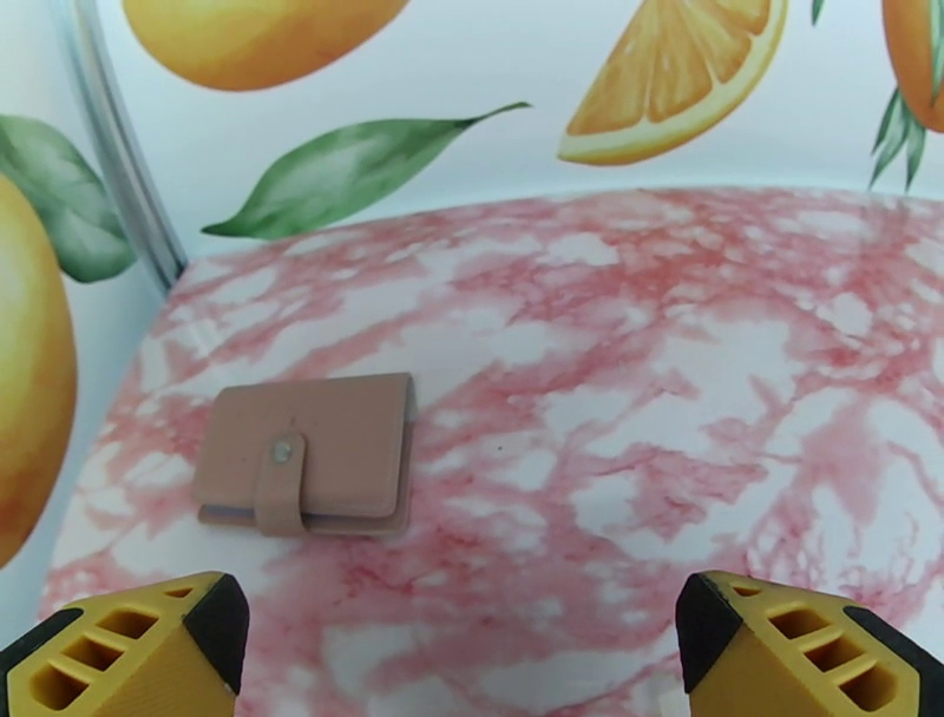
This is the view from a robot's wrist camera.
Must the end effector translate rightward to align with the closed tan leather wallet @ (307, 454)?
no
What distance is the closed tan leather wallet @ (307, 454) from the camera at (inches)? Roughly is fine. Reply in plain English.
About 8 inches.
